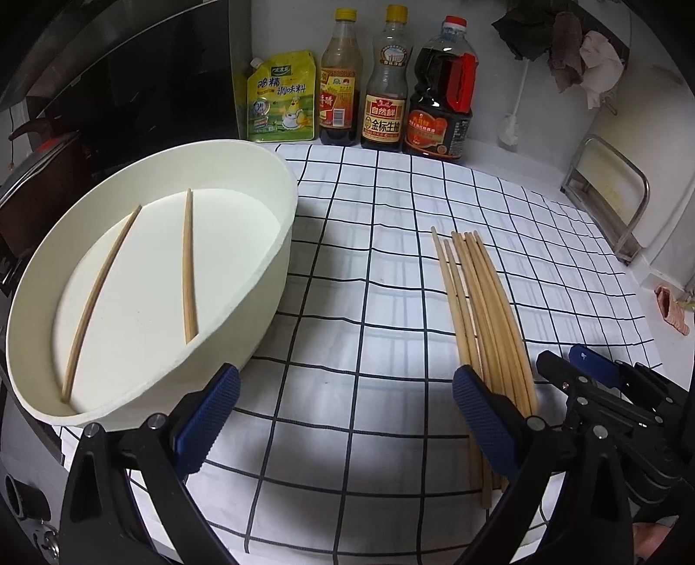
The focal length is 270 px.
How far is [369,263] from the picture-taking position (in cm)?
23.1

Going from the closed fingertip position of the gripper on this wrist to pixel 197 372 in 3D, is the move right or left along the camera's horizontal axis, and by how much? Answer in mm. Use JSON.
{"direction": "left", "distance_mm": 64}

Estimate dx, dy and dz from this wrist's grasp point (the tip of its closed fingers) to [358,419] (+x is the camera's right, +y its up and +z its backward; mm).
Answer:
(7, -43, -19)

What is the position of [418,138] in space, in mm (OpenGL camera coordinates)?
(108, 232, -345)

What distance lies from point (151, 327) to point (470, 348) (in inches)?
9.22

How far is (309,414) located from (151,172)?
0.305 m

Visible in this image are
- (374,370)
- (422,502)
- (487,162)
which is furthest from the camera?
(487,162)

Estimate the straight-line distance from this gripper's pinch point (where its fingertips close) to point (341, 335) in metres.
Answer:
0.056

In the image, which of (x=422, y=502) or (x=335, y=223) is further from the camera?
(x=335, y=223)

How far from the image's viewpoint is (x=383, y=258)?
0.236 m

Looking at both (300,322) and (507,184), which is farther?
(507,184)

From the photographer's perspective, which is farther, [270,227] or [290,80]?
[290,80]

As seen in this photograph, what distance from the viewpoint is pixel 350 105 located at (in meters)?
0.338

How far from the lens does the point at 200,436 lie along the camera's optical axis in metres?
0.068

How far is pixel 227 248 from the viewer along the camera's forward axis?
0.661 ft

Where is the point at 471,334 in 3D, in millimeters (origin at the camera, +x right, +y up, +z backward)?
(96, -33, -189)

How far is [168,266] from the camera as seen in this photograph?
18.6 cm

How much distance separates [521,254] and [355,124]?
0.320 meters

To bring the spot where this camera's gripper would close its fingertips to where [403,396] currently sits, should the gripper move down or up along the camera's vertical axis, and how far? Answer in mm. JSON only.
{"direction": "down", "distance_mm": 33}

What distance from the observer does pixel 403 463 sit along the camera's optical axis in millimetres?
132

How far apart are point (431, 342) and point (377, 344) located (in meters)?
0.041

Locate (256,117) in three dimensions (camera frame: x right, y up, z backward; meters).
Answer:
(-0.161, 0.313, -0.382)

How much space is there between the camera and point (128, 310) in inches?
6.16

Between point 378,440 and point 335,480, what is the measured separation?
3.5cm

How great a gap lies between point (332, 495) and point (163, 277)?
19.7cm

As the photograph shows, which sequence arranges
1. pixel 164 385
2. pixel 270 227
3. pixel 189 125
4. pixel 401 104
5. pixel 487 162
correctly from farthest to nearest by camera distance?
pixel 487 162
pixel 189 125
pixel 401 104
pixel 270 227
pixel 164 385

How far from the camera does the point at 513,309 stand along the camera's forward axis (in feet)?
0.687
